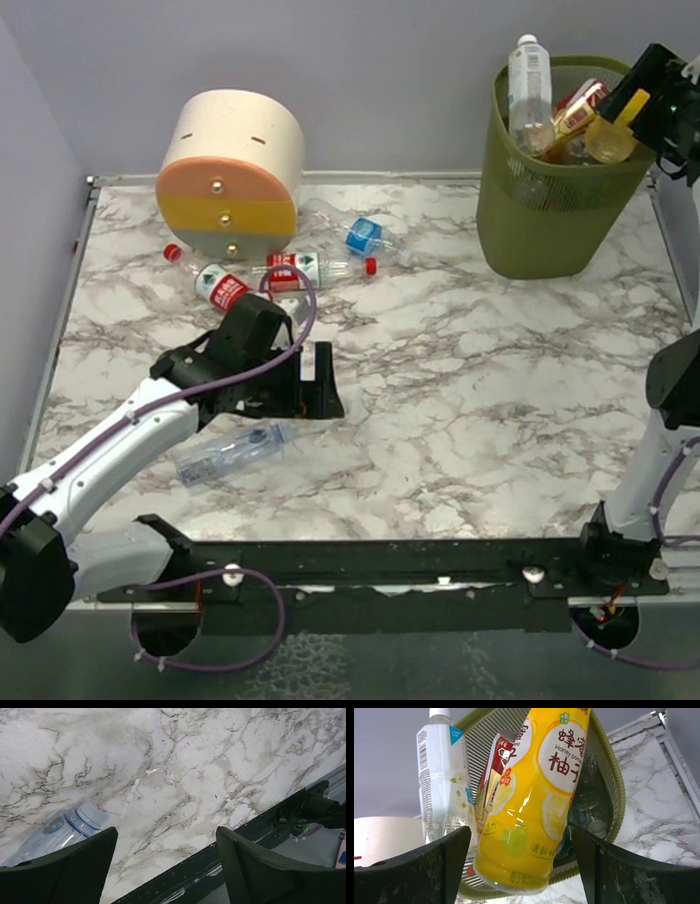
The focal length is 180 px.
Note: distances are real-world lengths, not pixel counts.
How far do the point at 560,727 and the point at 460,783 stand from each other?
0.463 ft

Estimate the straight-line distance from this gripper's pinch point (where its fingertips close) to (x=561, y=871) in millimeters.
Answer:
63

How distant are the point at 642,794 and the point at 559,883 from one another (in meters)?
0.290

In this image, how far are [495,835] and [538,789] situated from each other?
0.046m

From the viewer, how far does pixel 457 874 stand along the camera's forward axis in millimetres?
122

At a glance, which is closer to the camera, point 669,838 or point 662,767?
point 669,838

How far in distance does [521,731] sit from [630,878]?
130 mm

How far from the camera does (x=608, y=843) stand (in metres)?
0.101

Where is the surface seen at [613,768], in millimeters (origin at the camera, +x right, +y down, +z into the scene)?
(74, -34, 153)

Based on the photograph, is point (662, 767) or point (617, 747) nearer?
point (662, 767)

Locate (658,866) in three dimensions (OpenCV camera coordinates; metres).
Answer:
(0.047, 0.021, 0.063)

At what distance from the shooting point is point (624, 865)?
69mm

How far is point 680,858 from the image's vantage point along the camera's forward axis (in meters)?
0.351

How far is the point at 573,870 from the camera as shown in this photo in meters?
0.162

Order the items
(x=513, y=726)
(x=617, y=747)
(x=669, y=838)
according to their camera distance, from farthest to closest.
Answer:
(x=617, y=747) > (x=669, y=838) > (x=513, y=726)

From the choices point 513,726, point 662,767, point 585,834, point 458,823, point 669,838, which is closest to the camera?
point 585,834

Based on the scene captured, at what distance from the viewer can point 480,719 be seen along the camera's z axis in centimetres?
26.5

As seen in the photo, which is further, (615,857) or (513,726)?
(513,726)

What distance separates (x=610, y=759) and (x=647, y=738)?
35.2 centimetres

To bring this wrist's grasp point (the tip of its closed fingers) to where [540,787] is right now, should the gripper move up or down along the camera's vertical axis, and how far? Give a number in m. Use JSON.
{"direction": "up", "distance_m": 0.033}

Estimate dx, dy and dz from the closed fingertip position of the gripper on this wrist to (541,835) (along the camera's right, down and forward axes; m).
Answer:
(0.016, 0.002, -0.022)

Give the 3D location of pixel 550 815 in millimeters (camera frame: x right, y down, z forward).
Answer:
(16, 6, 129)

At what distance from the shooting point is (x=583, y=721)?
0.455 ft

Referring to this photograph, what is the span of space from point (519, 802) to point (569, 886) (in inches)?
15.10

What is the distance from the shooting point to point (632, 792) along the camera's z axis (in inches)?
16.09

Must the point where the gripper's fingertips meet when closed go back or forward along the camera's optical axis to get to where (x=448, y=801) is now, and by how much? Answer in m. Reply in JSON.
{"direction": "forward", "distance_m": 0.055}

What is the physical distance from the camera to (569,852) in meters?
0.230
